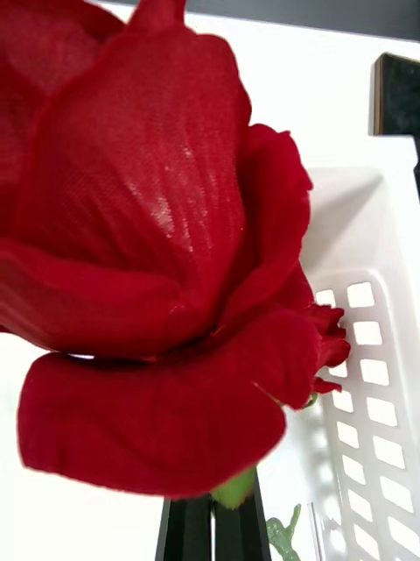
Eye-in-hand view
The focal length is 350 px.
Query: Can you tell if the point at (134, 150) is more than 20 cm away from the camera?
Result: nope
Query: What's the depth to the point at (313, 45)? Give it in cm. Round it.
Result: roughly 33 cm
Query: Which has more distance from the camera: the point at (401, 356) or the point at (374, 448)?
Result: the point at (374, 448)
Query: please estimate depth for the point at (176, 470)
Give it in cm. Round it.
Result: roughly 7 cm
